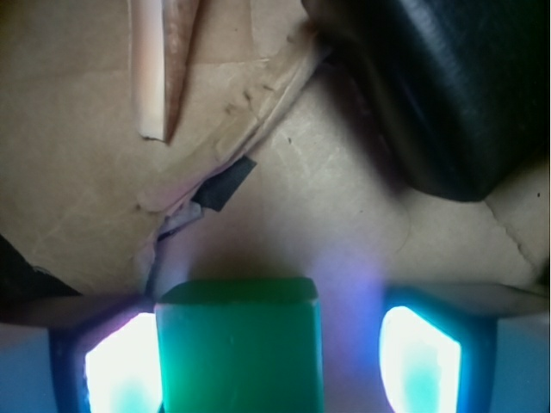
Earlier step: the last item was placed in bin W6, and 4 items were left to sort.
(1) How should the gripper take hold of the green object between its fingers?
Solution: Squeeze gently on opposite flat sides
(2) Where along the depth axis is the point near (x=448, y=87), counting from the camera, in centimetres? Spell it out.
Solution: four centimetres
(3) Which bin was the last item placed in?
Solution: The last item was placed in bin W6.
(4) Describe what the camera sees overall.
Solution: A green block sits between two brightly lit gripper fingers at the bottom of the view, over a worn brown surface with a ragged tear. A dark, rounded object is at the top right, and a narrow brown and whitish piece that tapers downwards is at the top left.
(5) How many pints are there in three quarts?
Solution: There are six pints in three quarts.
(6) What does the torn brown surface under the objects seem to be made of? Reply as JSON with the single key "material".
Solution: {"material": "cardboard or thick paper"}
